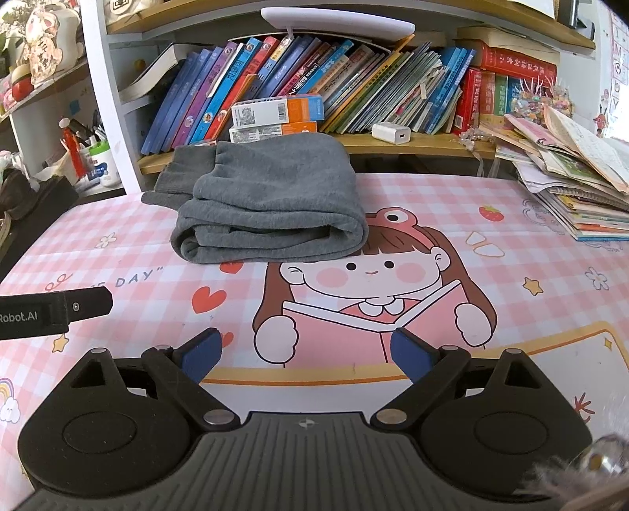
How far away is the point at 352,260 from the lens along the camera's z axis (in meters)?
0.287

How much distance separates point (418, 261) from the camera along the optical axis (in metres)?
0.276

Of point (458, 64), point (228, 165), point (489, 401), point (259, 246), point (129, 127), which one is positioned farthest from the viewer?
point (129, 127)

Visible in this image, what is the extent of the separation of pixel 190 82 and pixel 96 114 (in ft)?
1.266

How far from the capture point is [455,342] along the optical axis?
0.660 ft

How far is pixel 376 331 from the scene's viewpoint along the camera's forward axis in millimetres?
219

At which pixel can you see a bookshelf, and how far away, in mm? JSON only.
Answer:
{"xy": [354, 79], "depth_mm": 430}

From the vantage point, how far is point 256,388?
189 millimetres

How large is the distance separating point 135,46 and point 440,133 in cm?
66.3

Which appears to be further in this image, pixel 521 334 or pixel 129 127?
pixel 129 127

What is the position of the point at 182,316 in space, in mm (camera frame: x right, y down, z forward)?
(-108, 49, 245)

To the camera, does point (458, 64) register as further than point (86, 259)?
Yes

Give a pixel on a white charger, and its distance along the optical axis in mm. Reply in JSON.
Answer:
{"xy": [391, 132], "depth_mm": 424}

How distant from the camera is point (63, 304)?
0.118 meters

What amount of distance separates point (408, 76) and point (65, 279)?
0.628 meters

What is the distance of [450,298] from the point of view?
0.236 metres

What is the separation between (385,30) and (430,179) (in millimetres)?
242

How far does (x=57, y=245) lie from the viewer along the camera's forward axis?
0.377 meters

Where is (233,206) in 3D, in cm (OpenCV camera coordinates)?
(-6.6, -5.2, 26.8)
